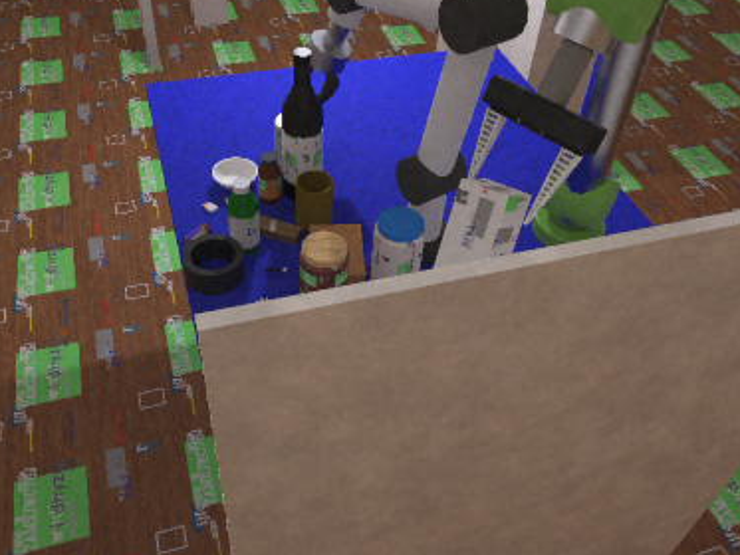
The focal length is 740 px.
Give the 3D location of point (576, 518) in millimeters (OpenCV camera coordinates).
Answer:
(355, 413, 1286)

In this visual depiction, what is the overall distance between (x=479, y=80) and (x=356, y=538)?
67.8cm

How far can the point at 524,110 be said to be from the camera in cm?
92.4

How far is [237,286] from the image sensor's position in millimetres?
1261

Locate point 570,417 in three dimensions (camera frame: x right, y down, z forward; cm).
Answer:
(27.0, 18.7, 100.2)

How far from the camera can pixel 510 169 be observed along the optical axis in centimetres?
154.8

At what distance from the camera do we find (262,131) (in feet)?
5.204

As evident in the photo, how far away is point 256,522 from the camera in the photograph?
0.933 meters

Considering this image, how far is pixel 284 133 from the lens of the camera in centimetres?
133.5

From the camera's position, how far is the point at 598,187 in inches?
50.88

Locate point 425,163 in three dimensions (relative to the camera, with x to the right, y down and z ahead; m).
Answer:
(0.091, -0.187, 1.198)

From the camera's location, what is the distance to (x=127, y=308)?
6.792ft

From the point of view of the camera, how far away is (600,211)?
1.299 m

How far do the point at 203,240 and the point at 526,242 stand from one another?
23.43 inches

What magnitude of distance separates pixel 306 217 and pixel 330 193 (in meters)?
0.065
